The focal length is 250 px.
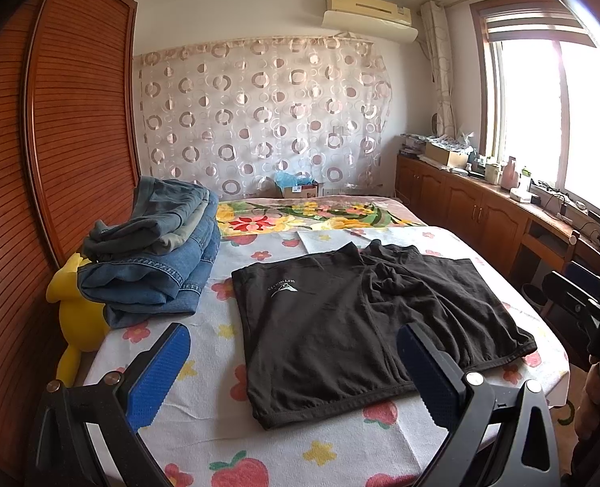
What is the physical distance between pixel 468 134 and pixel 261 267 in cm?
237.1

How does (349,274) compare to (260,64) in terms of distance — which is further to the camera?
(260,64)

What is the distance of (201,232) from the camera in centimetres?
39.3

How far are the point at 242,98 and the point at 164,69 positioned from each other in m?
0.827

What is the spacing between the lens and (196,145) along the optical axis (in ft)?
6.552

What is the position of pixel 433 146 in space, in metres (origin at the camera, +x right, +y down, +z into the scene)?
(1.179, -0.871, 1.853)

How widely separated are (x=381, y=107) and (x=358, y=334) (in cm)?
245.3

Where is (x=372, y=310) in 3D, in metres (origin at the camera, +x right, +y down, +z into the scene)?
(0.101, 0.092, 0.323)

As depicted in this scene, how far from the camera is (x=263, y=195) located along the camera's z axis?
7.646 feet

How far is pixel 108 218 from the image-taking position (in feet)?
2.814

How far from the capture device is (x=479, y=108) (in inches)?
59.92

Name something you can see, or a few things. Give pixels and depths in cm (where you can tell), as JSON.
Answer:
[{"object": "wooden wardrobe", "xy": [57, 148]}, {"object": "flowered bed sheet", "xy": [225, 441], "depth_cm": 16.8}, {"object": "yellow plush toy", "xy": [77, 309]}]

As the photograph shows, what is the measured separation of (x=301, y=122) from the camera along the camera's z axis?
6.830 ft

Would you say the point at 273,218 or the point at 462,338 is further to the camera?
the point at 273,218

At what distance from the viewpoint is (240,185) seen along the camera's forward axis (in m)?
2.248

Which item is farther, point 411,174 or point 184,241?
point 411,174

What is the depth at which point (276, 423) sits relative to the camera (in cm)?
17.4

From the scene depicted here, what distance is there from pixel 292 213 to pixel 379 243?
3.242ft
